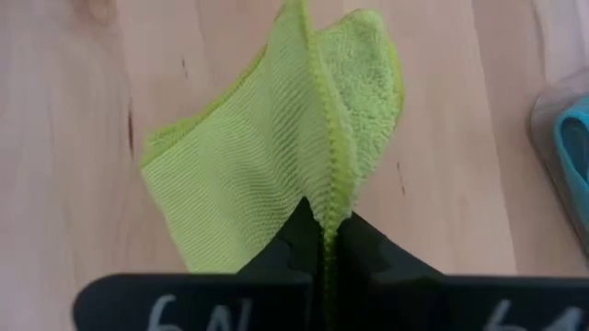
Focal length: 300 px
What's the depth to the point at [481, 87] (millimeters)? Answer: Approximately 210 mm.
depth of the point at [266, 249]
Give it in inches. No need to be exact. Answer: 3 in.
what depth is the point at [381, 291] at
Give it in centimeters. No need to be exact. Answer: Roughly 5 cm from the viewpoint.
